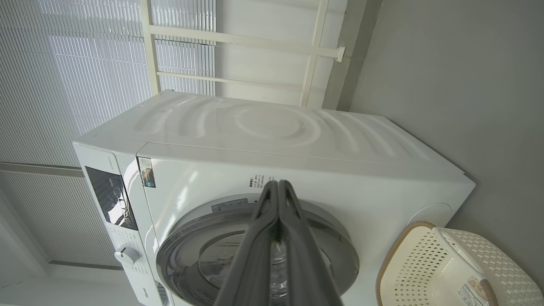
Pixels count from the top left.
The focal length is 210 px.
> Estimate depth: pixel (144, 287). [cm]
56.6 cm
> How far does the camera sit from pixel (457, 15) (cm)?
49.2 cm
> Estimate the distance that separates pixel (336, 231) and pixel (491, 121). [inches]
15.3 in
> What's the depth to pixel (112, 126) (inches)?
17.0 in
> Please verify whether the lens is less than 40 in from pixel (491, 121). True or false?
true
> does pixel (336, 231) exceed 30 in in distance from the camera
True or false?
false
